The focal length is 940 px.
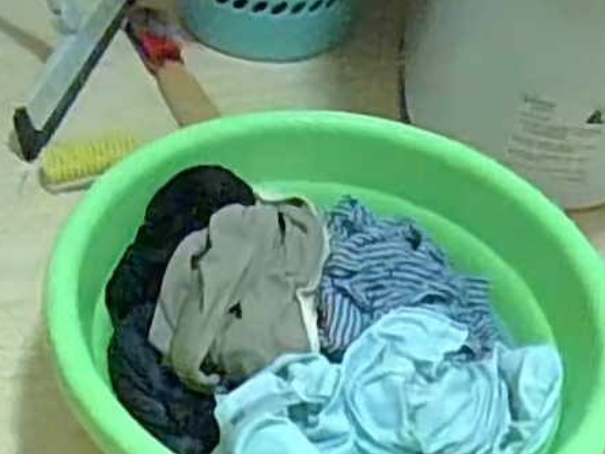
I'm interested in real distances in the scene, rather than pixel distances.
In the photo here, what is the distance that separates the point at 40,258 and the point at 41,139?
0.139 m

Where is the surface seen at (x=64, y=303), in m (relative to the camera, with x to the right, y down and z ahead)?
(-0.146, 0.047, 0.567)

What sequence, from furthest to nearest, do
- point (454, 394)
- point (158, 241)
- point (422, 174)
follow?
point (422, 174) → point (158, 241) → point (454, 394)

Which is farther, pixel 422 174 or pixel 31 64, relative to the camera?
pixel 31 64

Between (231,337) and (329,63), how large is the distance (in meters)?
0.494

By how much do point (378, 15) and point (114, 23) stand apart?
0.269 m

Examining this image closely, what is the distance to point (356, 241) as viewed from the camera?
2.158ft

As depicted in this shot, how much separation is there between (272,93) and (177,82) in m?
0.107

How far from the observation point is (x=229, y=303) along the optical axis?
599 mm

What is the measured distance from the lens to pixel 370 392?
569 millimetres

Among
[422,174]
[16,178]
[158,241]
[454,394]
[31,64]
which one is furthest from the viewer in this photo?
[31,64]

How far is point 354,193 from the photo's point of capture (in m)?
0.733

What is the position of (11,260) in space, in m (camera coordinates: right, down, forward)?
(-0.235, 0.027, 0.747)

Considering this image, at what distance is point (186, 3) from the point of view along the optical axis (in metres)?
0.997

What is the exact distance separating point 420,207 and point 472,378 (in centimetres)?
16.5

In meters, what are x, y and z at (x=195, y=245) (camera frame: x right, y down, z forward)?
(-0.072, 0.012, 0.631)

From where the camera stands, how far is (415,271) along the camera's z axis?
25.87 inches

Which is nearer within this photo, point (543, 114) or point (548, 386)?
point (548, 386)

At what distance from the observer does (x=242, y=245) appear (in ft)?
2.040

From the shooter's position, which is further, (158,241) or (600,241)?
(600,241)

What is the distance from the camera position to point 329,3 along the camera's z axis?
3.156 feet

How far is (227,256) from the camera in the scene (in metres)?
0.615

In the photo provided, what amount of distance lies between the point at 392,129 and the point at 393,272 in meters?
0.125
